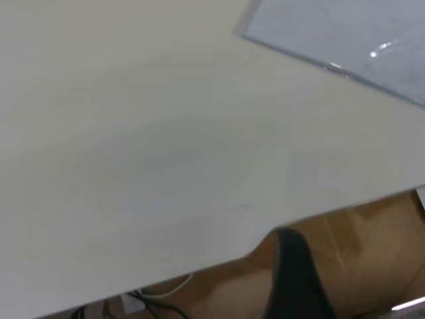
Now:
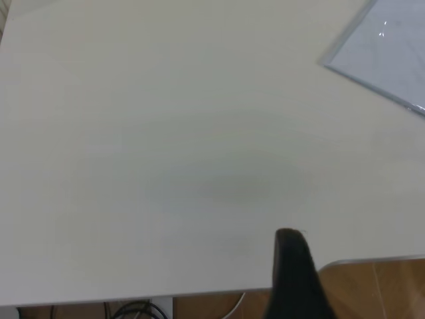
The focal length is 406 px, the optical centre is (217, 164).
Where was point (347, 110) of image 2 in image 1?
[267, 78]
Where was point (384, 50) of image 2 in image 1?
[293, 10]
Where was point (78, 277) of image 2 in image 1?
[33, 295]
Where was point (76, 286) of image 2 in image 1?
[32, 304]
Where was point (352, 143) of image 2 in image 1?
[276, 110]
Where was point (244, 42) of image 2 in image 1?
[155, 20]
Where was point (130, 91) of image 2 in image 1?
[44, 92]
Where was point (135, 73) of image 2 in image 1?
[45, 71]
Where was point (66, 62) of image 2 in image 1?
out of view
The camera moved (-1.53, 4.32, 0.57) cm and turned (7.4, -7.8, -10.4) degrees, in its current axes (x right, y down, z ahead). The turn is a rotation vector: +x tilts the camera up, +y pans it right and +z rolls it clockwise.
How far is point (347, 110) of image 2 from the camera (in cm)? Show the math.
Match in image 1: (267, 78)
Lens distortion: small
Corrected for the turn = (267, 78) rotated by (-7.4, 7.8, 10.4) degrees = (333, 145)
Parallax in y = 145 - 110 = 35 px
Pixels from centre = 145 - 164 = -19 px
Depth = (focal length × move down - pixels from centre × move ahead) / parallax = (406 × 4.32 - (-19) × 0.57) / 35 = (1753.92 - (-10.83)) / 35 = 1764.75 / 35 = 50.4 cm
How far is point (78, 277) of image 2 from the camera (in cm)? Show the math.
Match in image 1: (33, 295)
Lens distortion: small
Corrected for the turn = (33, 295) rotated by (-7.4, 7.8, 10.4) degrees = (65, 315)
Parallax in y = 315 - 277 = 38 px
Pixels from centre = 315 - 164 = 151 px
Depth = (focal length × move down - pixels from centre × move ahead) / parallax = (406 × 4.32 - 151 × 0.57) / 38 = (1753.92 - 86.07) / 38 = 1667.85 / 38 = 43.9 cm
